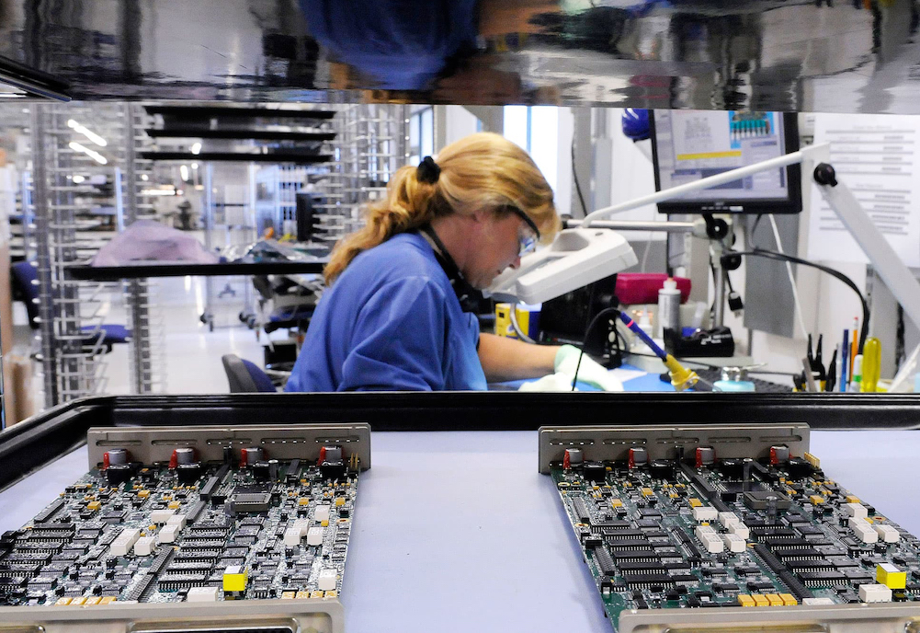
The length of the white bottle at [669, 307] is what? 0.2 m.
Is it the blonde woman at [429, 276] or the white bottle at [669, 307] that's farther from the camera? The white bottle.
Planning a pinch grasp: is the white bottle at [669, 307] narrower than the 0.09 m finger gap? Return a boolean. True
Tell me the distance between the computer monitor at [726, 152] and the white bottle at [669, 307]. 0.5 m.
